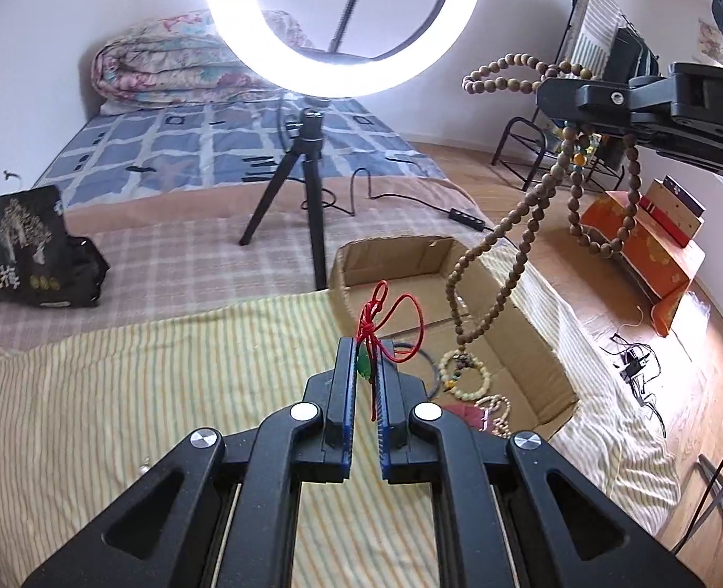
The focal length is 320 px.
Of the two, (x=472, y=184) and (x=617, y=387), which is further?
(x=472, y=184)

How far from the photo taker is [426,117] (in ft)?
5.562

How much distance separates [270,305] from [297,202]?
22.1cm

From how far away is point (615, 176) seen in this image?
2.082m

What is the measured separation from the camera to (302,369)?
0.299 meters

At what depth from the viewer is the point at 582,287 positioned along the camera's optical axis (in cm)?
110.9

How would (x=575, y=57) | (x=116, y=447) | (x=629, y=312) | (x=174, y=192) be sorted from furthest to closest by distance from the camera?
1. (x=575, y=57)
2. (x=629, y=312)
3. (x=174, y=192)
4. (x=116, y=447)

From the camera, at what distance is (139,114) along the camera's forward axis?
0.703m

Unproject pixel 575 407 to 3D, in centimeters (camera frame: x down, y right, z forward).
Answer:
(11.3, 20.2, 24.6)

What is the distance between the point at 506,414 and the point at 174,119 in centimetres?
99.2

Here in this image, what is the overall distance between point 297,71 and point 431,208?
0.396 m

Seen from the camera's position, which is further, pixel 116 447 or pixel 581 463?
pixel 581 463

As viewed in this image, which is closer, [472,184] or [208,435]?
[208,435]

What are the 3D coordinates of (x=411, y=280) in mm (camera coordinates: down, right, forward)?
(-17, 63, 408)

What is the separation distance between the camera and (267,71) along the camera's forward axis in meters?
0.208

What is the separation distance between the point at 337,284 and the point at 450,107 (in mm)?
1857

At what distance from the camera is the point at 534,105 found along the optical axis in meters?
1.825

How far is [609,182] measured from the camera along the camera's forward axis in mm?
2322

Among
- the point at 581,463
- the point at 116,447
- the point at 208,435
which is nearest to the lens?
the point at 208,435

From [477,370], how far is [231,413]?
0.830 feet

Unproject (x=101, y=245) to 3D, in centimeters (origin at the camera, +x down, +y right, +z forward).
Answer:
(-5.7, -35.9, 33.6)

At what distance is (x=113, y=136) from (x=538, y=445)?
3.215 feet

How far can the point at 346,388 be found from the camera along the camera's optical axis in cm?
8.9
